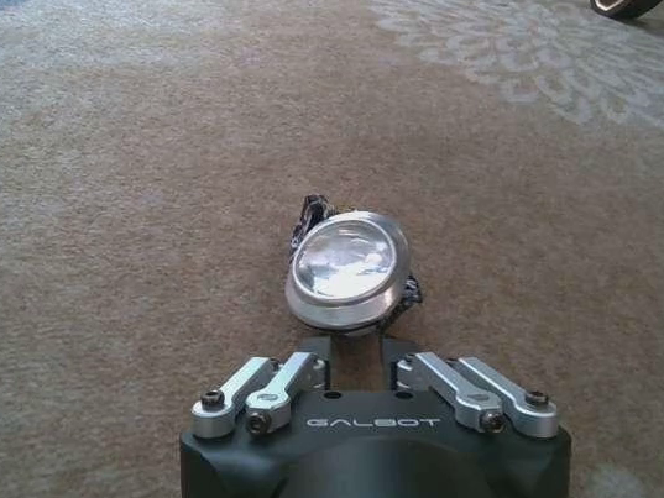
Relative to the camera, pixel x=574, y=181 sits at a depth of 0.363 meters.
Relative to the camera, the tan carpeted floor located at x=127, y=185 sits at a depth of 0.299 meters.
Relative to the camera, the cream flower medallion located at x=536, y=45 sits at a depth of 0.554 meters.
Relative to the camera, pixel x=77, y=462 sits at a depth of 0.184 meters.
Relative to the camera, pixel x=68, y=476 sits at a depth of 0.180 meters.
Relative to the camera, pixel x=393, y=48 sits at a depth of 0.494 meters.
